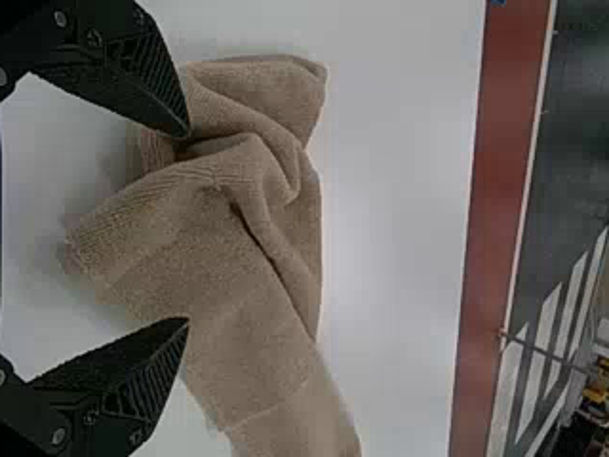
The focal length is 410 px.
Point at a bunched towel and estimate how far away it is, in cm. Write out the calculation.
Pixel: (229, 238)
Opposite edges: (89, 276), (320, 254)
Span in pixels = √((320 − 89)² + (276 − 254)²) = 232 px
Physical span ≈ 16.8 cm
Distance from the camera = focal length × physical span / span in pixels = 410 × 16.8 / 232 = 29.7 cm
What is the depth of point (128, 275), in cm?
26.4
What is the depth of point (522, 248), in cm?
333.6
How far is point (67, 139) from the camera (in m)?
0.23
